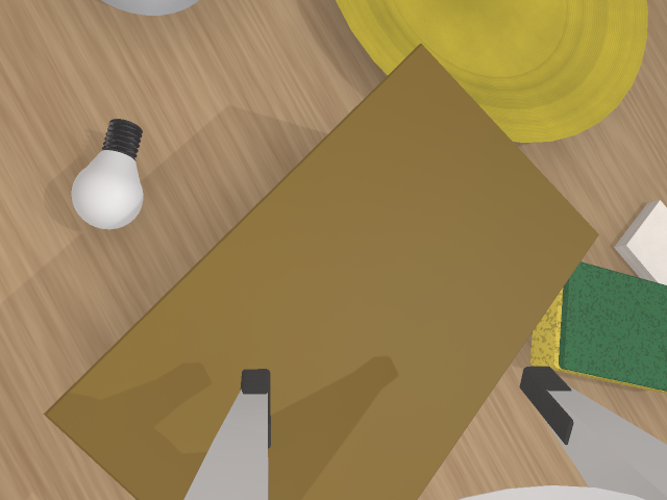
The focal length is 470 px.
lateral and vertical TCP move to the box located at (x=345, y=307) - left 0.4 inches / up 0.2 inches
left-right and up-down from the gripper's centerline to the bulb - left 4.2 inches / up 1.4 inches
shift to point the gripper at the spot at (x=290, y=461) - left 1.2 inches / down 1.4 inches
end effector lateral offset to the tile located at (x=659, y=247) - right 9.1 inches
side shift to align with the sponge located at (x=621, y=331) - right 6.8 inches
